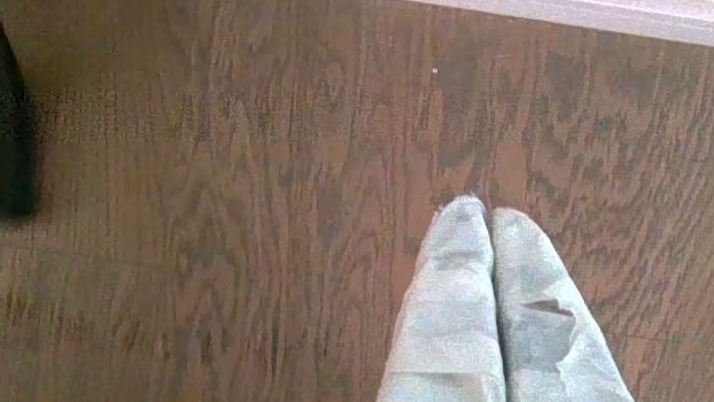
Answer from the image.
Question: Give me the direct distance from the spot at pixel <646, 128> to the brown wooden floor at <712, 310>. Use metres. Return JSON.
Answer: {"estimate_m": 0.140}

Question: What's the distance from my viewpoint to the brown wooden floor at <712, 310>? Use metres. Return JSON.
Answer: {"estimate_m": 0.511}

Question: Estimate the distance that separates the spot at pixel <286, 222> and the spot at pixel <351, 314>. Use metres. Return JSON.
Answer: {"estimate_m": 0.081}

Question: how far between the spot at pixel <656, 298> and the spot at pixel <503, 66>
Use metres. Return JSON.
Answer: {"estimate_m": 0.199}

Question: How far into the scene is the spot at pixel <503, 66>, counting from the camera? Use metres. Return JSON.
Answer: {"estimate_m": 0.525}

